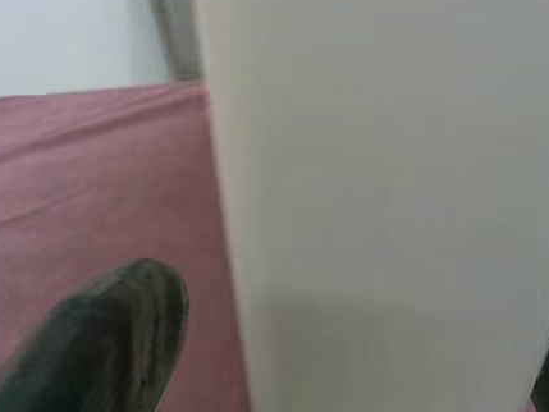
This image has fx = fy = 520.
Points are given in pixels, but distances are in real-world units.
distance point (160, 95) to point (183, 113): 76 millimeters
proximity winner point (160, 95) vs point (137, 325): point (137, 325)
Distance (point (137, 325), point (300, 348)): 26 millimeters
